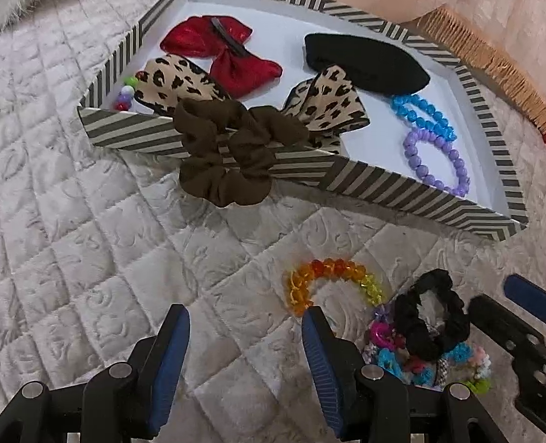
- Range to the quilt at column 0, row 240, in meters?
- approx. 0.128 m
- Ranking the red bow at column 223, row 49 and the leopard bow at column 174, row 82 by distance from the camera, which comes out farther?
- the red bow
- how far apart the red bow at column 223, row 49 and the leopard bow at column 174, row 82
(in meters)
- approx. 0.072 m
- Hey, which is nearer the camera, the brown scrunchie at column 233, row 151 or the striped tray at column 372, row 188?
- the brown scrunchie
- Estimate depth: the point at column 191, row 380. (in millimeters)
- approx. 125 mm
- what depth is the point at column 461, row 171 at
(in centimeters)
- approx. 22.9 cm
